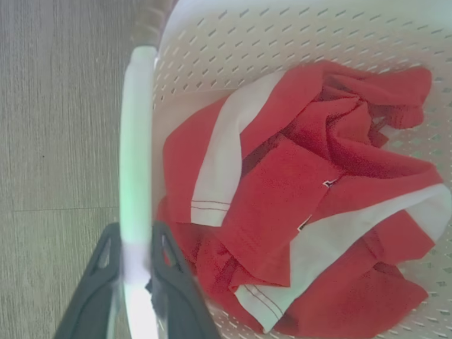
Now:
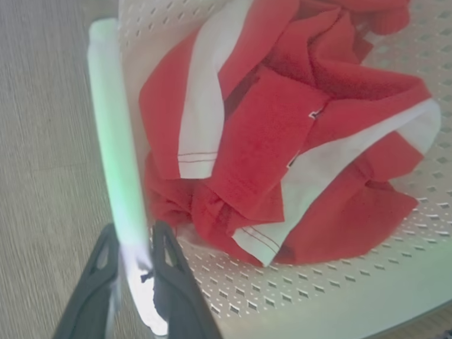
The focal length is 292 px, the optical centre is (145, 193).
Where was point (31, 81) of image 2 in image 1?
[28, 112]
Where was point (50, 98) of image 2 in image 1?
[47, 132]
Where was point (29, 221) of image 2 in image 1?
[1, 269]
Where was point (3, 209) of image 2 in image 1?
out of view
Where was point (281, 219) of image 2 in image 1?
moved
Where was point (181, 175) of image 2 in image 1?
moved
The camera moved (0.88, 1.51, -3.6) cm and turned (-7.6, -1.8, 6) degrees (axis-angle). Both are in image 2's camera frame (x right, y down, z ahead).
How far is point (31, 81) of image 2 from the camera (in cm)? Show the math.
Same point in image 1: (28, 112)
Lens distortion: small
With the camera's turn undone = (28, 112) rotated by (7.6, 1.8, -6) degrees = (24, 83)
Shift in x = 24 - 31 = -7 px, too small to triangulate
Depth by eye ≈ 27.9 cm
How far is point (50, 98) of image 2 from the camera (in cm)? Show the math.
Same point in image 1: (47, 132)
Lens distortion: small
With the camera's turn undone = (47, 132) rotated by (7.6, 1.8, -6) degrees = (46, 102)
Shift in x = 46 - 50 = -4 px, too small to triangulate
Depth by eye ≈ 28.2 cm
